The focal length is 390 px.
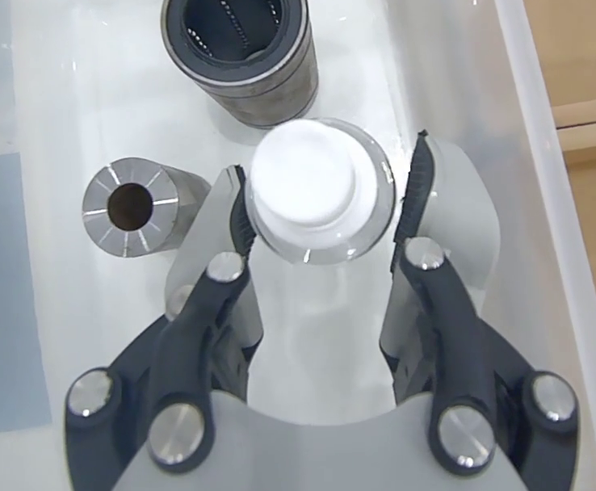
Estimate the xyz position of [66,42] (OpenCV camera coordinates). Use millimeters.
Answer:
(-126, -108, 200)

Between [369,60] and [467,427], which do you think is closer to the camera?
[467,427]

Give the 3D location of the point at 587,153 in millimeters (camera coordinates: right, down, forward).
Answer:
(108, -32, 128)

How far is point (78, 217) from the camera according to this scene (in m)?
0.207

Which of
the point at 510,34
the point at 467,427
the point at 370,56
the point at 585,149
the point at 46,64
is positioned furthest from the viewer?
the point at 46,64

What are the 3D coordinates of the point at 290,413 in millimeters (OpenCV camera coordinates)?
(-4, 80, 205)

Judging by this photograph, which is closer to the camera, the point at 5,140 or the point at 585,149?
the point at 585,149

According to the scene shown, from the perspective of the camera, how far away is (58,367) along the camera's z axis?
0.213 m

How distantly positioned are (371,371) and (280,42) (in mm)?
155

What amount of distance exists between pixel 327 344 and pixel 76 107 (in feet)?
0.581

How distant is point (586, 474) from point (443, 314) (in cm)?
7.2

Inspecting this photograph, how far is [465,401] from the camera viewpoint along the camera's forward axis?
6.5cm

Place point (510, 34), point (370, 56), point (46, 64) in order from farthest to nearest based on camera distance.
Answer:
1. point (46, 64)
2. point (370, 56)
3. point (510, 34)

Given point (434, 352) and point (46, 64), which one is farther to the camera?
point (46, 64)

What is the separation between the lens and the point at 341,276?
0.195 metres

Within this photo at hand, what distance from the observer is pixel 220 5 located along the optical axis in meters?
0.138

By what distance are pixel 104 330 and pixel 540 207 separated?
0.664 feet

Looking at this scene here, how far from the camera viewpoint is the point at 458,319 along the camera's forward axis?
0.252 ft

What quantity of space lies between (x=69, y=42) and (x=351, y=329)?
0.692 ft

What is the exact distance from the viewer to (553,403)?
0.068 metres

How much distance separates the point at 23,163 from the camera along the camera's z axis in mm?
207

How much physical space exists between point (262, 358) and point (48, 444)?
0.116m

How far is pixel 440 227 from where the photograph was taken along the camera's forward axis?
0.097 metres
